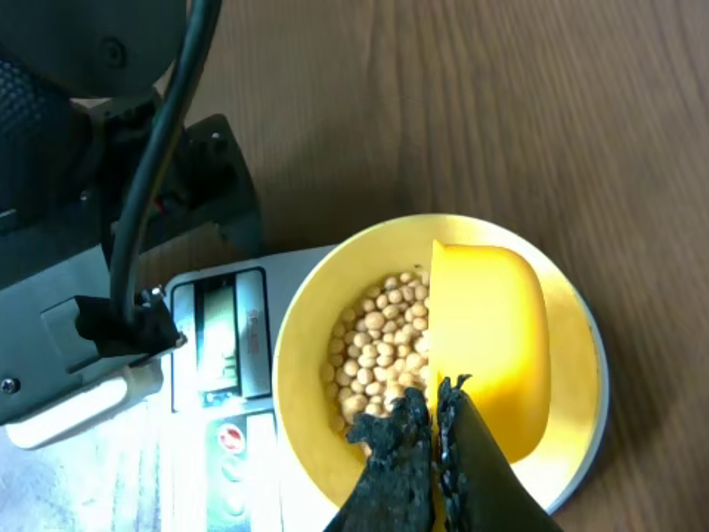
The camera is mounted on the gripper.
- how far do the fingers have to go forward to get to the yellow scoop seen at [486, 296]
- 3.2 cm.
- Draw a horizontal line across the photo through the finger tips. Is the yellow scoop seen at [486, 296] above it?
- Yes.
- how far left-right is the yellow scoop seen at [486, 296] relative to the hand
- 1.7 cm to the right.
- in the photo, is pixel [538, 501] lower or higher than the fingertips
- Lower.
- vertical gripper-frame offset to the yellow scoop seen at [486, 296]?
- 1.5 cm up.
